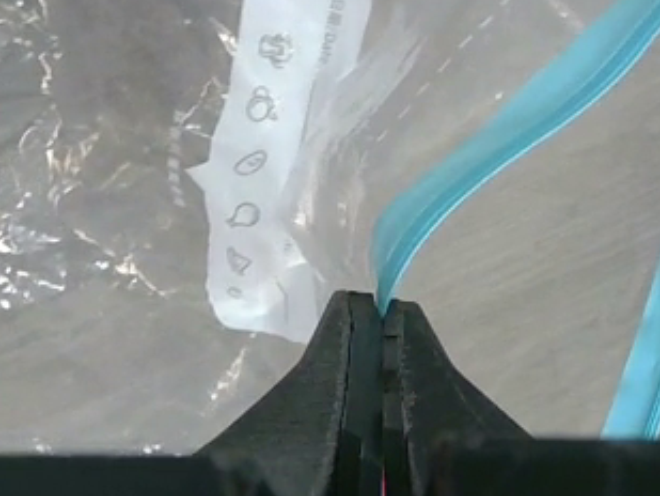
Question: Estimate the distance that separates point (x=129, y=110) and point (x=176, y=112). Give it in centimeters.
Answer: 1.5

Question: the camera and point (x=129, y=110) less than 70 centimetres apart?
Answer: yes

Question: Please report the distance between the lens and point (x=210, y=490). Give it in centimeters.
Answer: 3.7

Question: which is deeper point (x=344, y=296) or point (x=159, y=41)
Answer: point (x=159, y=41)

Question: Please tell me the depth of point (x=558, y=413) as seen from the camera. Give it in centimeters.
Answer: 38.9

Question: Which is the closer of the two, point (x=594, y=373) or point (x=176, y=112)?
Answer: point (x=176, y=112)

